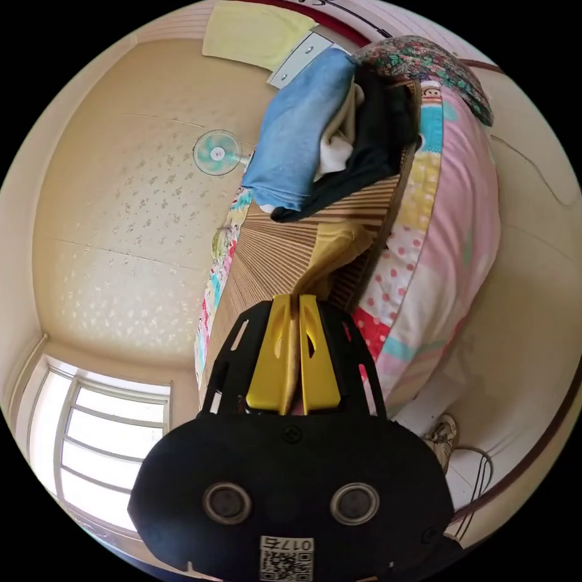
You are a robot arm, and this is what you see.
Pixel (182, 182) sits 121cm from the camera.
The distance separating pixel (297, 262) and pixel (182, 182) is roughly 160cm.
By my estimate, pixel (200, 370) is 128cm from the camera.
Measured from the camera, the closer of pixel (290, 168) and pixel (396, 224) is pixel (396, 224).
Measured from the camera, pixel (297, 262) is 34cm away.
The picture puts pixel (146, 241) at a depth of 127cm.
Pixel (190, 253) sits 151cm from the camera.
